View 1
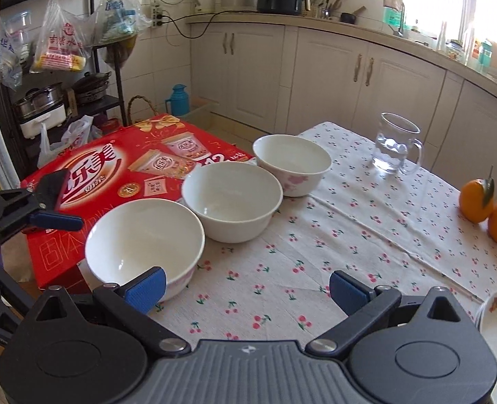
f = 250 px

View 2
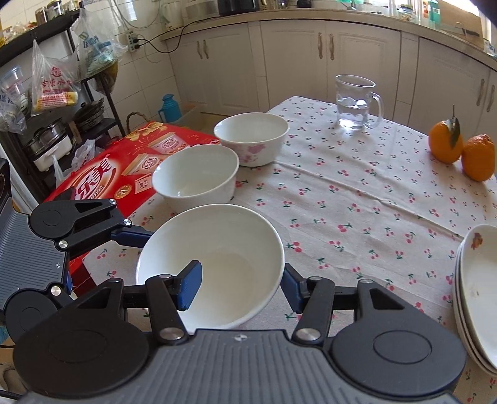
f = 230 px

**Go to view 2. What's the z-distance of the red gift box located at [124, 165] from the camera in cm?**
About 47.3 cm.

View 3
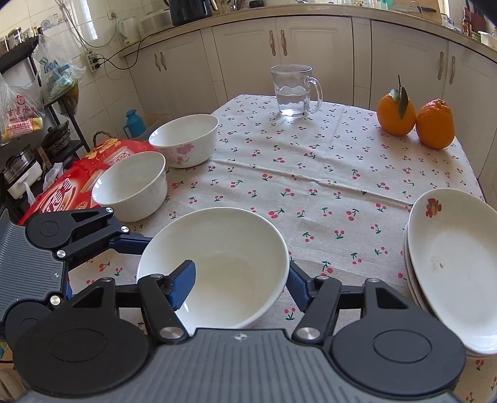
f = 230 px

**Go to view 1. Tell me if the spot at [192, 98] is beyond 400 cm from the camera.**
No.

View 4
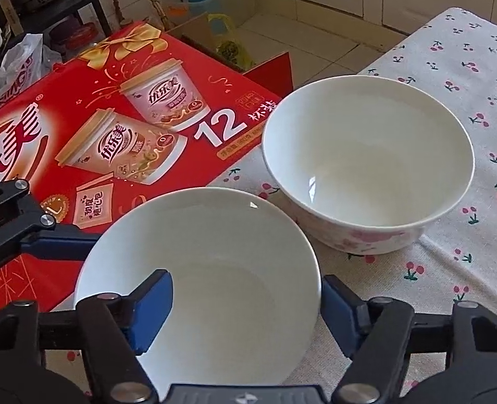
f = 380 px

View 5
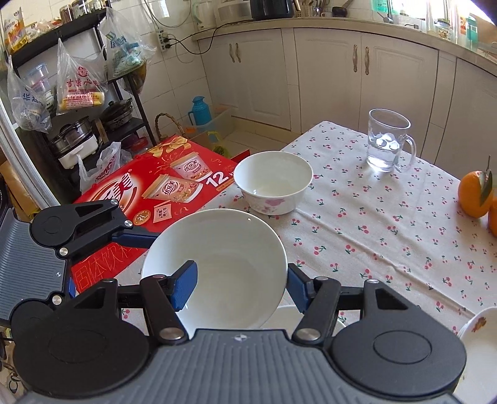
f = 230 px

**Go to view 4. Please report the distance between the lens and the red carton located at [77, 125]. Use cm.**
About 37.7 cm.

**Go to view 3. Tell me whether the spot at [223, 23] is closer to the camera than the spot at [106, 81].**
Yes.

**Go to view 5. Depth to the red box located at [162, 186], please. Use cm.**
About 48.0 cm.

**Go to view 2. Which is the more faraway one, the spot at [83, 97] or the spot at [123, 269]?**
The spot at [83, 97].

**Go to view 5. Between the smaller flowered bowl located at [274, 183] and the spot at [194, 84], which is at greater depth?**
The spot at [194, 84].

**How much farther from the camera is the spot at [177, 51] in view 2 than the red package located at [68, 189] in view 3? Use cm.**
93.9 cm.

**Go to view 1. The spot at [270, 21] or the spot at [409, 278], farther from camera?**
The spot at [270, 21].

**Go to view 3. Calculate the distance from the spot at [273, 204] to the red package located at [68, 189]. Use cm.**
About 49.5 cm.

